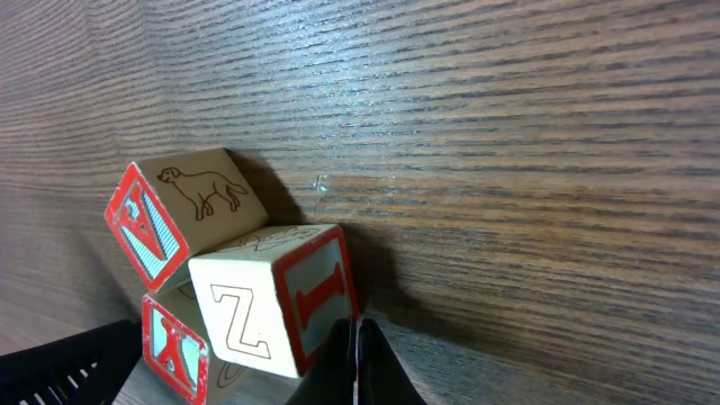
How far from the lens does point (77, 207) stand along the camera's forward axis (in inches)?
7.30

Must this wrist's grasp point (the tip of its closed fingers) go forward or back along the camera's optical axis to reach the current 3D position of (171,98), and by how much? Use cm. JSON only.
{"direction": "forward", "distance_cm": 3.3}

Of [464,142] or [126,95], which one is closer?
[464,142]

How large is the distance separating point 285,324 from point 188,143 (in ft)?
0.27

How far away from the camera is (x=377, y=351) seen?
0.237 ft

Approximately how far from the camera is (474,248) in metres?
0.09

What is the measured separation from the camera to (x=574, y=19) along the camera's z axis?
0.07 m

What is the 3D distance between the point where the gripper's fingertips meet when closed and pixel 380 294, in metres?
0.01

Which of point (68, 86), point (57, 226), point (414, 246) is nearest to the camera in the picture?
point (414, 246)

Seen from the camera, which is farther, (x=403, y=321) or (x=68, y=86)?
(x=68, y=86)

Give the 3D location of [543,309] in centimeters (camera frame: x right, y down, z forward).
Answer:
(4.2, 2.4, 8.2)

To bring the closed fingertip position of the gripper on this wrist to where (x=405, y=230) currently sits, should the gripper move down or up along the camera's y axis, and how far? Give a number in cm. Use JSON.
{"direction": "up", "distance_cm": 2.7}

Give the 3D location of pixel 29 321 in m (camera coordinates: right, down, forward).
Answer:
(-0.245, 0.090, 0.271)

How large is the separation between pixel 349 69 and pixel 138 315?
166 millimetres

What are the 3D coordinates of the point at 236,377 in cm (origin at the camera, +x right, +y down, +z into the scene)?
(-3.8, 5.6, 11.5)

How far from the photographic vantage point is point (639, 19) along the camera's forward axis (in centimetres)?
6.2

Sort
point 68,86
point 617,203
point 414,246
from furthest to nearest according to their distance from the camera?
point 68,86
point 414,246
point 617,203

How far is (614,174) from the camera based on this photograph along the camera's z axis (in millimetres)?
69

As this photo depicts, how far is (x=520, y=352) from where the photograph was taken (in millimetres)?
87

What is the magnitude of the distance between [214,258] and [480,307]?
0.07m

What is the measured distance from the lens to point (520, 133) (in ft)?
0.25

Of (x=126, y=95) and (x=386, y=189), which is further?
(x=126, y=95)

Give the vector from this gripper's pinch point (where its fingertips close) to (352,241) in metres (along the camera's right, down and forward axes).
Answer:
(-0.001, -0.024, 0.009)

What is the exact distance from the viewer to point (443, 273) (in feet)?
0.30

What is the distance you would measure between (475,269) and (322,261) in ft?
0.12

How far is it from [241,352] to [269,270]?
0.090 feet

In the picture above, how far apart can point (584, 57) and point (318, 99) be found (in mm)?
61
